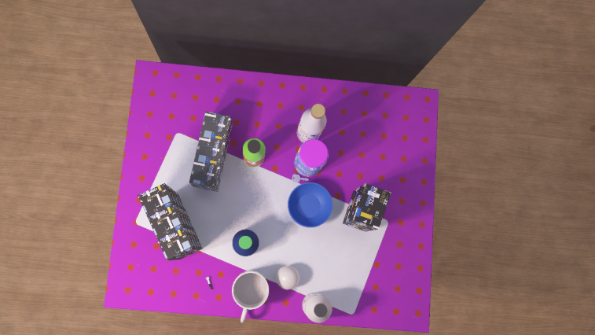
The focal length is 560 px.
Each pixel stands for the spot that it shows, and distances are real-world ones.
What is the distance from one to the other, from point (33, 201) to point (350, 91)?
4.416ft

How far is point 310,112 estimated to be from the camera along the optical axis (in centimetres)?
124.6

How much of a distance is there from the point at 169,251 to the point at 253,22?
2.123ft

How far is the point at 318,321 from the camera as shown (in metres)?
1.30

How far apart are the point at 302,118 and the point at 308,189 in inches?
7.92

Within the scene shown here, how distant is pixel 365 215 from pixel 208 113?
1.456 feet

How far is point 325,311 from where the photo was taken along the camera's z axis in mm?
1269

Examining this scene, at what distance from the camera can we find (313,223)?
1.41 m

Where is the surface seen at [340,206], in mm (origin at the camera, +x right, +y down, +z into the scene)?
(110, 99, 1437)

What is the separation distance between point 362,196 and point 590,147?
148.1 cm

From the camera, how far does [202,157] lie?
1.33m

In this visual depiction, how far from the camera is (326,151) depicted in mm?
1301

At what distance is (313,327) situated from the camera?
6.974ft

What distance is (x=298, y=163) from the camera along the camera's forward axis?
1350 millimetres

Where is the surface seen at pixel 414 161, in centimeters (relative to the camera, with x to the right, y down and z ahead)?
(30.5, -1.5, 147.0)

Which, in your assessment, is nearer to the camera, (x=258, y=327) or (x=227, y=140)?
(x=227, y=140)

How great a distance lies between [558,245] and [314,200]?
4.265ft

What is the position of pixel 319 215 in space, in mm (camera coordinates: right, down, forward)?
(56, 122, 1421)

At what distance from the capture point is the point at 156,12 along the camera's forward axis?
57.28 inches
